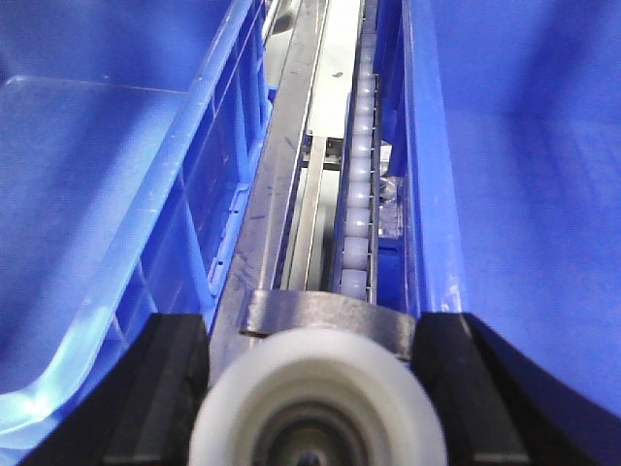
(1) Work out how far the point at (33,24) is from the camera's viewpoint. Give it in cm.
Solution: 51.5
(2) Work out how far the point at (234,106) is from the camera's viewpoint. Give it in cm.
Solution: 41.5
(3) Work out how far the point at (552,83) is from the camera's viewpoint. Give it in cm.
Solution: 48.3
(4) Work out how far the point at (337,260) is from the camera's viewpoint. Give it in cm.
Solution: 42.7
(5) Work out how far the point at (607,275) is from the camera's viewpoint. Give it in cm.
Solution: 39.8
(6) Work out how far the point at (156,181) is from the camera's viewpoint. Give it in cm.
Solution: 24.5
